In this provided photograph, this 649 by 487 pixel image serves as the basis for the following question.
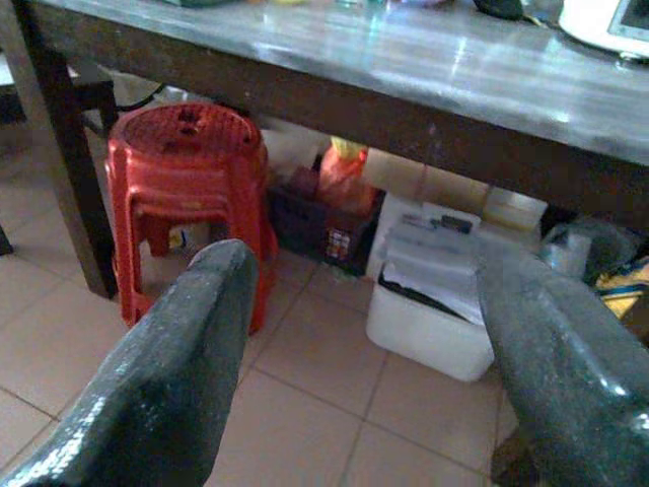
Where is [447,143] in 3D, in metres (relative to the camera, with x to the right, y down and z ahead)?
(0.140, -0.110, 0.471)

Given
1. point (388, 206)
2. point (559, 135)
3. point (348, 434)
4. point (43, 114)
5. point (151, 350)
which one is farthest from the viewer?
point (388, 206)

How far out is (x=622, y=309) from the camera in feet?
2.547

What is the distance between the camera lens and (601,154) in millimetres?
414

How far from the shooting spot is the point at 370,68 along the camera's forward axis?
1.437 ft

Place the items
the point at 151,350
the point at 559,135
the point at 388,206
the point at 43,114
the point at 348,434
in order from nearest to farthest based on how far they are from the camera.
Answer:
the point at 151,350
the point at 559,135
the point at 43,114
the point at 348,434
the point at 388,206

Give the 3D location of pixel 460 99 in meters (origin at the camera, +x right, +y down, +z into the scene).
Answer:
(0.137, -0.142, 0.417)

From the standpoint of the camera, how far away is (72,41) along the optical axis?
58.1cm

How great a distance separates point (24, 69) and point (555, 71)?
31.14 inches

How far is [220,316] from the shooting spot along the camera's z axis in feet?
0.236

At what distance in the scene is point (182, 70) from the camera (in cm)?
53.9

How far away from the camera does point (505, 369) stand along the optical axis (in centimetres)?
8.5

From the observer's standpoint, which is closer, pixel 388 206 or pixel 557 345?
pixel 557 345

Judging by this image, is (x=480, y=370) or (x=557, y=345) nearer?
(x=557, y=345)

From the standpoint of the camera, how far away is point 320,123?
0.509 meters

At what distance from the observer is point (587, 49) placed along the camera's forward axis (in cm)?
69.7

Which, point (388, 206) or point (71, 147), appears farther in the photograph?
point (388, 206)

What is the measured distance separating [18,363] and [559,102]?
1073 mm

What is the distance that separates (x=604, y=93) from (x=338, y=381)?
28.62 inches

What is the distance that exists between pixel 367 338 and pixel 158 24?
786 mm

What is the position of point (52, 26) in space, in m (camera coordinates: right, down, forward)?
(-0.385, -0.300, 0.580)

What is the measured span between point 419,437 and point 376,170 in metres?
0.599

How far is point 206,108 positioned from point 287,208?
0.343 metres
